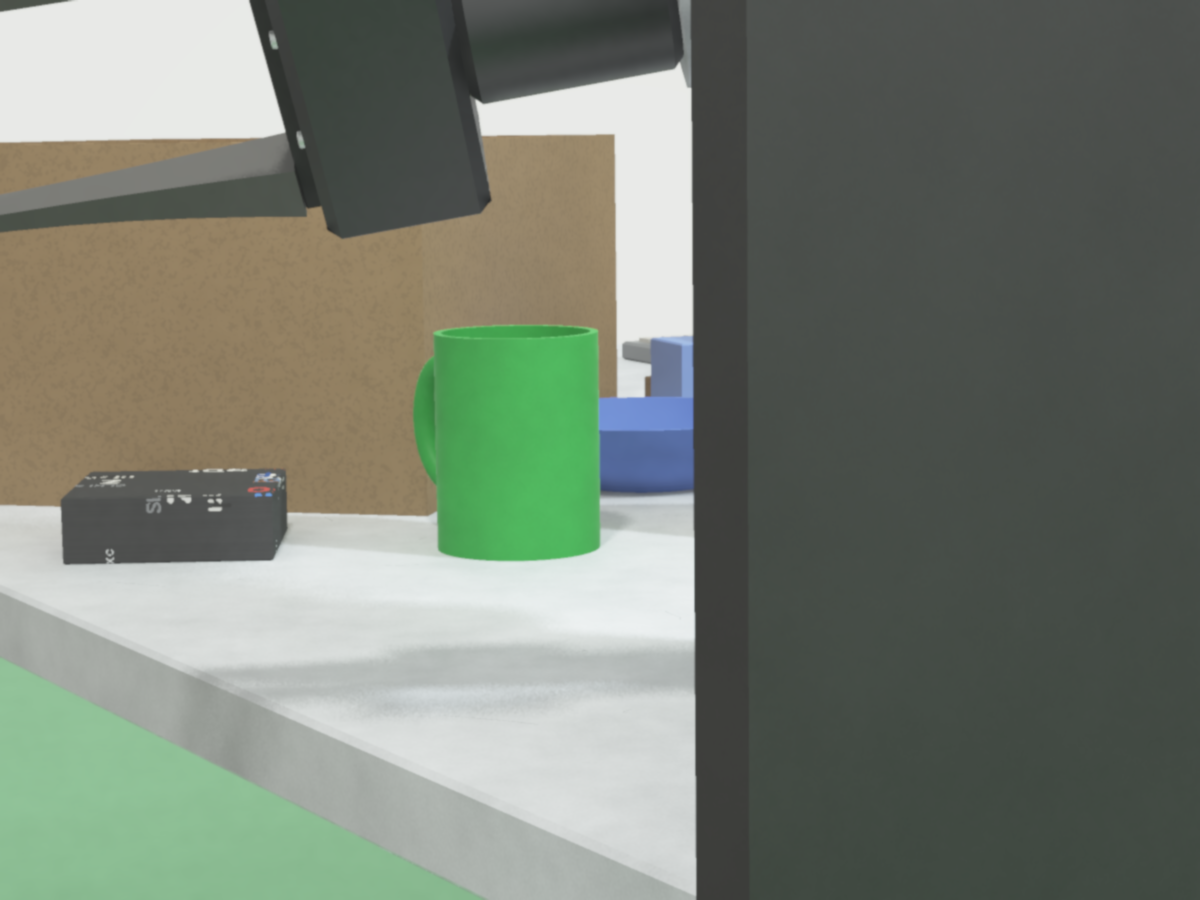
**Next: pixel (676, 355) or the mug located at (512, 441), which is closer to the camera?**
the mug located at (512, 441)

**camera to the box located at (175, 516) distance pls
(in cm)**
99.6 cm

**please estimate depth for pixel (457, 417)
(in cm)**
99.5 cm

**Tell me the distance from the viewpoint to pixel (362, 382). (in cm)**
110.8 cm

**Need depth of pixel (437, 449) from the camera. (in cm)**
101.2 cm

